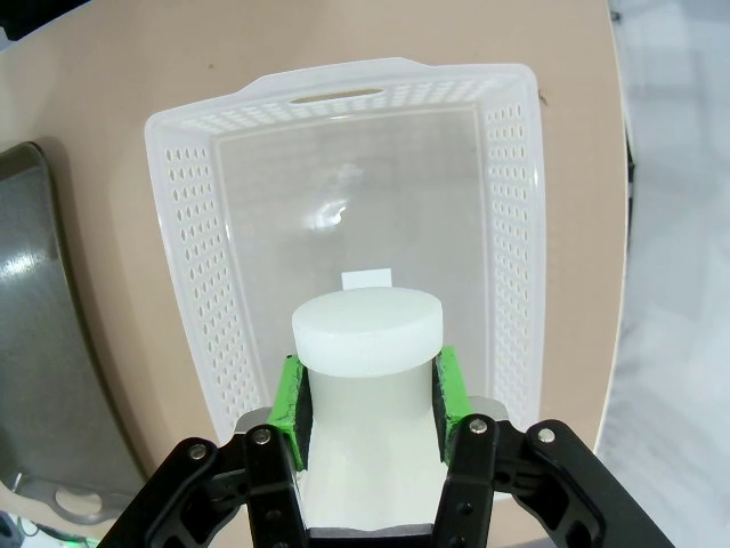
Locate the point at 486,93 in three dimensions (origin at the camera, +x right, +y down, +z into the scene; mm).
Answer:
(73, -117, 225)

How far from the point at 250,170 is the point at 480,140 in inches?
6.35

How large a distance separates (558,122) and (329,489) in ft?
0.909

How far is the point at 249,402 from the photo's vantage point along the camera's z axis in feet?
0.979

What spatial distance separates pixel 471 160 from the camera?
271mm

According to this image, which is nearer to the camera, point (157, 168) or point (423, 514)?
point (423, 514)

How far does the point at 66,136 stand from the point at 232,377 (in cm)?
24.1

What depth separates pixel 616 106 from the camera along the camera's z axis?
25.7 centimetres

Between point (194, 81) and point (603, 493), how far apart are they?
0.317 metres

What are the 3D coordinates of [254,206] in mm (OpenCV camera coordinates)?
(-78, -56, 280)

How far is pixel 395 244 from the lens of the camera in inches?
11.36

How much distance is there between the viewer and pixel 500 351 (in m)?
0.298

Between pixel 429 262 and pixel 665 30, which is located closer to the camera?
pixel 429 262

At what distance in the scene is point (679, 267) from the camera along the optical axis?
86.5 centimetres

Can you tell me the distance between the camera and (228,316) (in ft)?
0.920

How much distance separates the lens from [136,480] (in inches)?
14.06

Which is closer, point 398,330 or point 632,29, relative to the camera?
point 398,330
